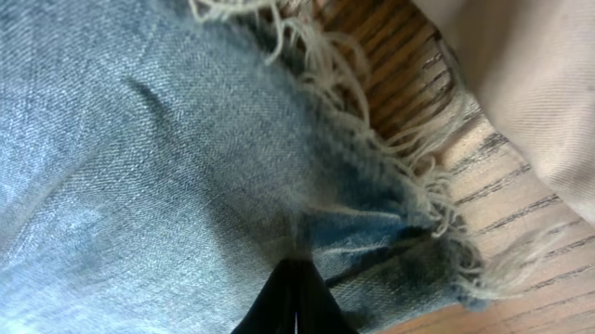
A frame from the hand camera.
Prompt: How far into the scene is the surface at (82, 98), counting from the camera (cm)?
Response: 7.1

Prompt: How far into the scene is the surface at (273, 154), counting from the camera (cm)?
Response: 7.5

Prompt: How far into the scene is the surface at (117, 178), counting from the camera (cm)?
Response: 8.3

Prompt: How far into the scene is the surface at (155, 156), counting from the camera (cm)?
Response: 7.8

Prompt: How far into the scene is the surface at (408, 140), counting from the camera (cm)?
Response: 6.7

